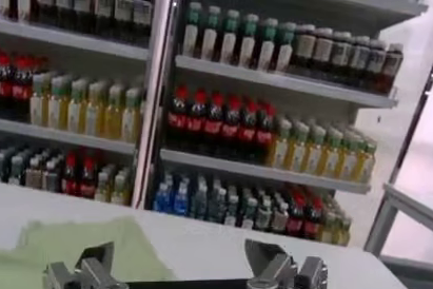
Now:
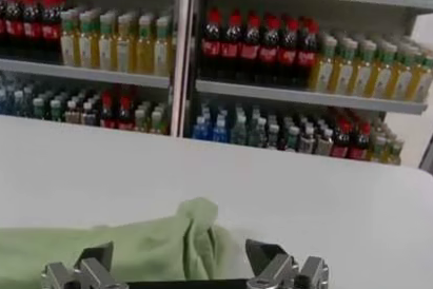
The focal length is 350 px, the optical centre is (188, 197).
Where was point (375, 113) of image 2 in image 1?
[326, 190]
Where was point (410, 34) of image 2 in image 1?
[353, 124]
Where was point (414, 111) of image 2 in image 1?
[360, 191]
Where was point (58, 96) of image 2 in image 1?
[21, 153]
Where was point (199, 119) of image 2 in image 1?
[162, 186]
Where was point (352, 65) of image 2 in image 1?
[305, 147]
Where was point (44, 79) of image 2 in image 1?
[8, 136]
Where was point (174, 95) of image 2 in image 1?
[138, 161]
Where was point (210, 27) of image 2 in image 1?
[176, 102]
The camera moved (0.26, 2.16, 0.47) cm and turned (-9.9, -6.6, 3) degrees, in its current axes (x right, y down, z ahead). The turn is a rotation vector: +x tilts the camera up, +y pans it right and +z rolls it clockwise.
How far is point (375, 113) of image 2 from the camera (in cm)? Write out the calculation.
In image 1: (326, 190)
Lens distortion: small
Without the rotation = (326, 190) rotated by (9.9, 6.6, -3) degrees = (376, 118)
Parallax in y = 118 − 113 = 5 px, too small to triangulate
Depth by eye ≈ 158.8 cm
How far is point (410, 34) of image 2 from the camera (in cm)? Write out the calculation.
In image 1: (353, 124)
Lens distortion: small
Without the rotation = (353, 124) rotated by (9.9, 6.6, -3) degrees = (411, 39)
Parallax in y = 39 − 34 = 5 px, too small to triangulate
Depth by eye ≈ 149.8 cm
